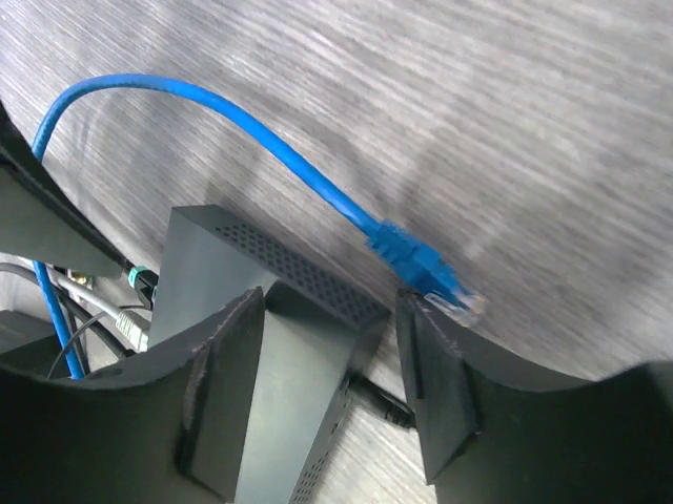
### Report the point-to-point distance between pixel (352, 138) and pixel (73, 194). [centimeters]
Roughly 21.2 centimetres.

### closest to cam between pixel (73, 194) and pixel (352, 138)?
Pixel (352, 138) is closer to the camera.

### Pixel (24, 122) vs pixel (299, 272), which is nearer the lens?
Pixel (299, 272).

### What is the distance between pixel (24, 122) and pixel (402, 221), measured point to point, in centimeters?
My estimate is 28.8 centimetres.

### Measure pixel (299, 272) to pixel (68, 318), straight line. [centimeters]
approx 19.8 centimetres

